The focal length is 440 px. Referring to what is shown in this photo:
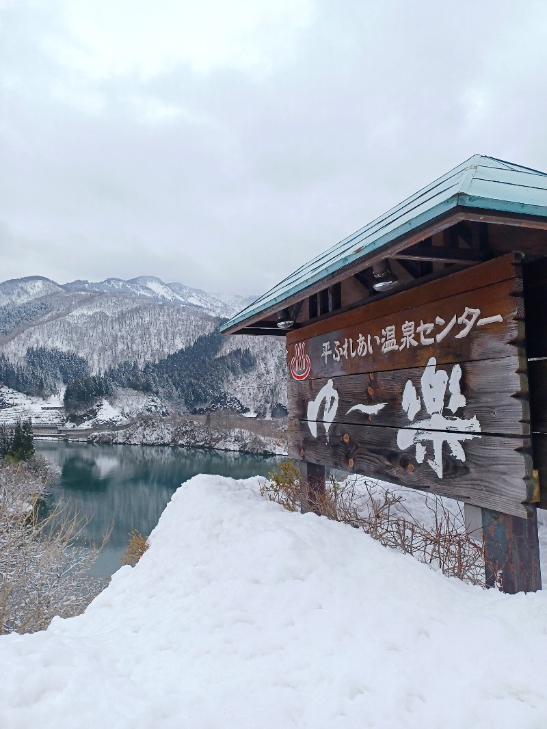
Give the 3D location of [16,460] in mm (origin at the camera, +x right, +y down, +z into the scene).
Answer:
(-13243, 4955, 22688)

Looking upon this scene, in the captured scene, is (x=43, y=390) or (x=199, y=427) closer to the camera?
(x=199, y=427)

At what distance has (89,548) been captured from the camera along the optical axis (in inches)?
661

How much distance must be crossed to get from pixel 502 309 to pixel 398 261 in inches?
42.7

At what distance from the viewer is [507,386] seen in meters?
2.46

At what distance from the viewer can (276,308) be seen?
3.99 m

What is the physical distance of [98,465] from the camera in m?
32.9

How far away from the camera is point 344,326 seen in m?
4.02

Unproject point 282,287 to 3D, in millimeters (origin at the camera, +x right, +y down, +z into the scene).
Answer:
(87, -780, 4461)

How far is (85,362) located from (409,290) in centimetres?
8010

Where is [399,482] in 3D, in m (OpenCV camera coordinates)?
(0.95, 0.88, 3.30)

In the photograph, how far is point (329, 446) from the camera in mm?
4246

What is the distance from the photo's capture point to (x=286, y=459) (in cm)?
3016

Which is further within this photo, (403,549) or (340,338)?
(340,338)

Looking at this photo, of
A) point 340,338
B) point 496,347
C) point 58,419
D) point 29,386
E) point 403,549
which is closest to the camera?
point 496,347

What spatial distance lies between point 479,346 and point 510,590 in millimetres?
1405

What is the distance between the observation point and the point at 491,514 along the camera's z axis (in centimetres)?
264

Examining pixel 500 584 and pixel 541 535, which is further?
pixel 541 535

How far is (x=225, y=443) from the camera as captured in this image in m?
40.5

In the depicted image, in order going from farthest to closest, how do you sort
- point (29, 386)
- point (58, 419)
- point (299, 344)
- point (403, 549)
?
point (29, 386) → point (58, 419) → point (299, 344) → point (403, 549)

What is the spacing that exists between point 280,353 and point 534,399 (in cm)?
6291

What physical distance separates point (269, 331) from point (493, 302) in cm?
336

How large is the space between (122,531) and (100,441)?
99.4ft
